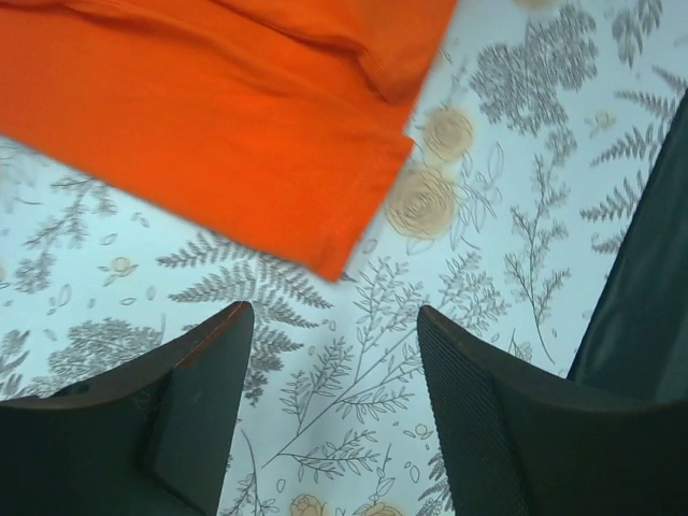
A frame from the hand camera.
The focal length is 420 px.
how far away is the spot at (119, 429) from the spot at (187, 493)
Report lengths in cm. 3.8 cm.
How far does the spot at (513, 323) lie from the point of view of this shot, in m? 0.229 m.
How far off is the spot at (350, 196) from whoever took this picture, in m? 0.216 m.
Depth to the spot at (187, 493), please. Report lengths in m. 0.090 m.
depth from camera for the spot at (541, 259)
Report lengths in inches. 9.1 in.
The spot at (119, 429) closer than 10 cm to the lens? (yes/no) Yes.
